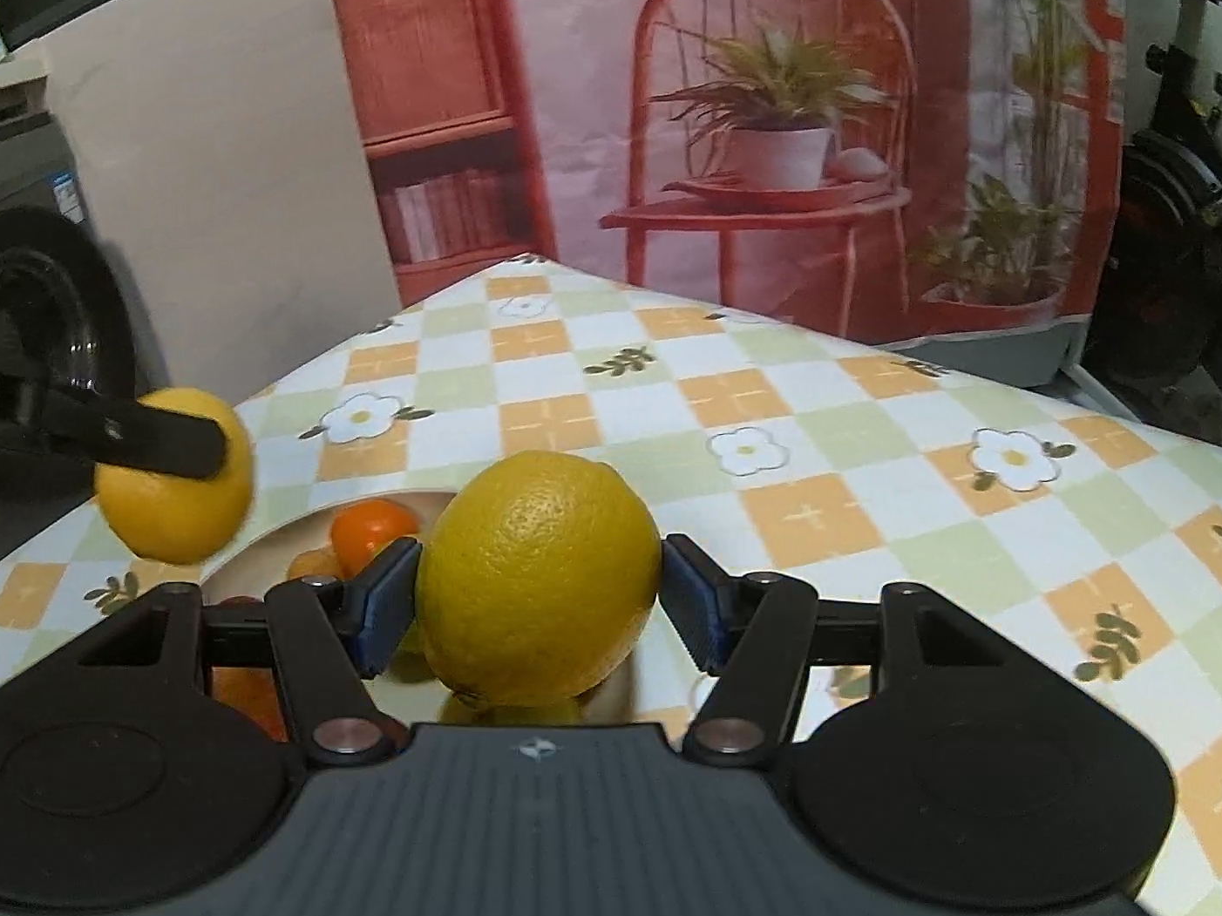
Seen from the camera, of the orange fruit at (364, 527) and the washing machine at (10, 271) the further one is the washing machine.
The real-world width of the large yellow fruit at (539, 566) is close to 4.8 cm.
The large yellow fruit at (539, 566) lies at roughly 11.5 cm from the camera.
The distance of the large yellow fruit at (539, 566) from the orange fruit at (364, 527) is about 16.6 cm.
